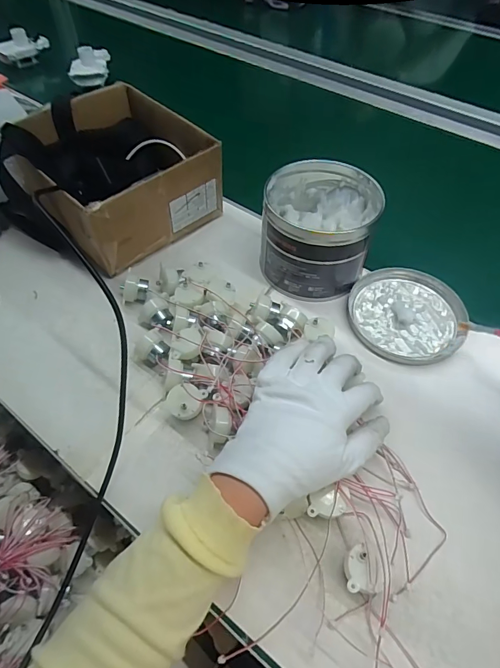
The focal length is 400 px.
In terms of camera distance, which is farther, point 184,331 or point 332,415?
point 184,331

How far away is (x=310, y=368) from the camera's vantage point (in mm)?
348

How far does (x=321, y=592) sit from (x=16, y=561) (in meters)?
0.298

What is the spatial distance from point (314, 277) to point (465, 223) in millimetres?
669

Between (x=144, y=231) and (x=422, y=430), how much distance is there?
1.203 feet

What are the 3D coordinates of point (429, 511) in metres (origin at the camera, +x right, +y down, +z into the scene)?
(0.151, 0.150, 0.338)

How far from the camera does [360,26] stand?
1.343m

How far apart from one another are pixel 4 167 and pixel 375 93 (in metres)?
0.702

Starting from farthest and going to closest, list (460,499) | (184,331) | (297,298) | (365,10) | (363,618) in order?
(365,10)
(297,298)
(184,331)
(460,499)
(363,618)

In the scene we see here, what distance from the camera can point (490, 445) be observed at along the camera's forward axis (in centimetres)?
36.6

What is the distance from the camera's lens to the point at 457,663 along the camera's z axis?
28.1 cm

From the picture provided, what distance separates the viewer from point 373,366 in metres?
0.418

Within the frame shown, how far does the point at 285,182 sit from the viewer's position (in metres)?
0.477

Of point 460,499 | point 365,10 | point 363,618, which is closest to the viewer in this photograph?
point 363,618

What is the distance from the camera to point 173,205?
1.579 feet

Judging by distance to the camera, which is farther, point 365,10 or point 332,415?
point 365,10

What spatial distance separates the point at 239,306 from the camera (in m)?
0.461

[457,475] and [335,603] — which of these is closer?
[335,603]

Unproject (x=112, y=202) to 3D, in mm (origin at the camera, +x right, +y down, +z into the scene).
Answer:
(-145, -138, 422)

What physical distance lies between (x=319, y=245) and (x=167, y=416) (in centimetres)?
24.1

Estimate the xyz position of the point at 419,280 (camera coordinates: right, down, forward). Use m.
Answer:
(0.207, -0.066, 0.493)

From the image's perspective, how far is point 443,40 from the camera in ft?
4.368

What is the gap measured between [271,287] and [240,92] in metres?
0.846
